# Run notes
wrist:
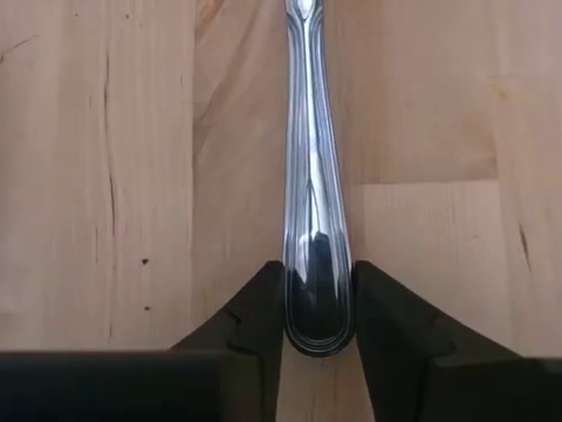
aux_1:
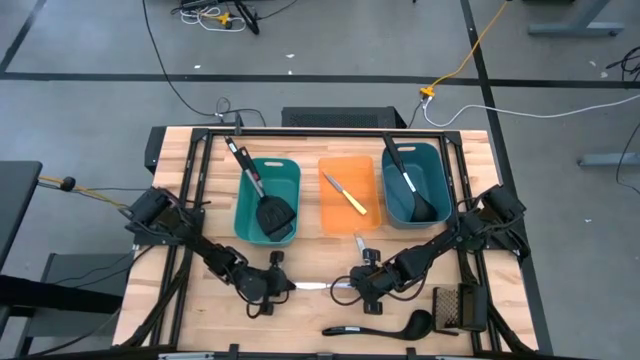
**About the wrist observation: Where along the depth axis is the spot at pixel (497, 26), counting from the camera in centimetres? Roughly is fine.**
10

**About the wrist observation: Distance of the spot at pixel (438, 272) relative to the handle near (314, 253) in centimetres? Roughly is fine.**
3

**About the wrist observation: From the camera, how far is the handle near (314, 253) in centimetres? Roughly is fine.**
10

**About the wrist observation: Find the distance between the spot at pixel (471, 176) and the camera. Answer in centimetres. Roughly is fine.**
10

